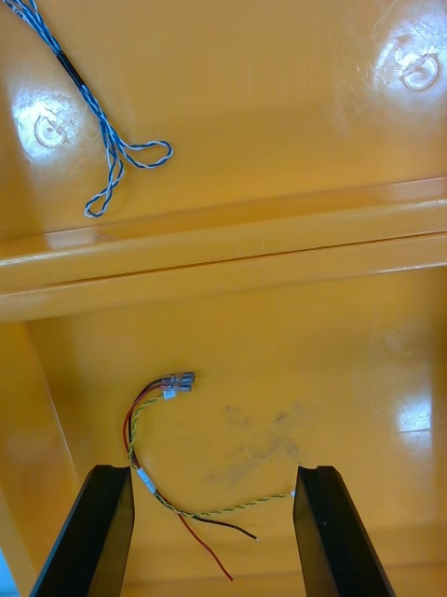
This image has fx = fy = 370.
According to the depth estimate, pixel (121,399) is 0.262 m from the camera.
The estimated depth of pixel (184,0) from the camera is 0.187 m.
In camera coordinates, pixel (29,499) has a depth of 0.230 m.
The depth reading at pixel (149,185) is 0.215 m.
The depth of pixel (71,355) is 0.253 m.
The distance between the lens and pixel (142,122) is 0.205 m.
